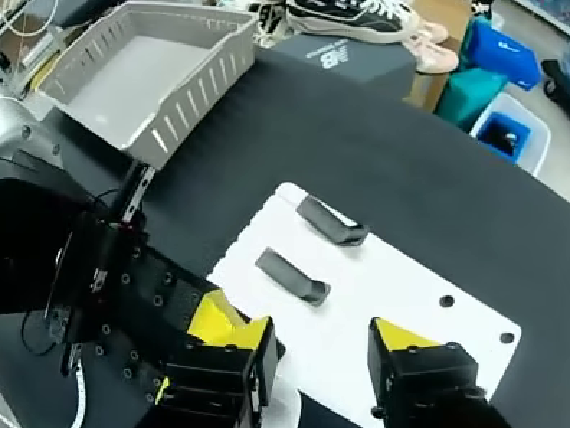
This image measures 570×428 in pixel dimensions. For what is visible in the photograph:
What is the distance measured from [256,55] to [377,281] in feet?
1.184

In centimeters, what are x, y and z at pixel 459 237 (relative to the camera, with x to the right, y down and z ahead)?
(18.0, 2.5, 27.7)

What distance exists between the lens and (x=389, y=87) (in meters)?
0.582

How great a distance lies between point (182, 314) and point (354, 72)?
569mm

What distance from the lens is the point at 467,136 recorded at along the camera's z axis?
1.059 feet

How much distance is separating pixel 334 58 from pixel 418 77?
30.7 centimetres

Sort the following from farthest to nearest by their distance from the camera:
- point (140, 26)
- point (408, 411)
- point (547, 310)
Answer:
point (140, 26) → point (547, 310) → point (408, 411)

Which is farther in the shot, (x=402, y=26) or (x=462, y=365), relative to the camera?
(x=402, y=26)

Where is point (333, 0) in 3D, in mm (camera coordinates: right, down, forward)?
(85, -437, 506)

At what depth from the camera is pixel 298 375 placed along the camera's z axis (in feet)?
0.790

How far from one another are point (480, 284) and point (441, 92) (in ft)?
3.240

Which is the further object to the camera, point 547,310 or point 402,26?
point 402,26

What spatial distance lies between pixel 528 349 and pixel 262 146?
0.378 m

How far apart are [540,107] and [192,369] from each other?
2025 mm

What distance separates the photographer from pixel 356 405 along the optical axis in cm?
22.3

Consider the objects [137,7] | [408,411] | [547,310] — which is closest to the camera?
[408,411]

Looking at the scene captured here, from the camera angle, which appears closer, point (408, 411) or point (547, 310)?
point (408, 411)

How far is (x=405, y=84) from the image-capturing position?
1.975 feet

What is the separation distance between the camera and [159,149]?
1.068 ft

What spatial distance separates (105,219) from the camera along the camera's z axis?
0.131m

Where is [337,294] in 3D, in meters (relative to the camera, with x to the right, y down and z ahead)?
(0.046, 0.073, 0.265)

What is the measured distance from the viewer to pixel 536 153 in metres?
0.913

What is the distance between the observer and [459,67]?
0.973m
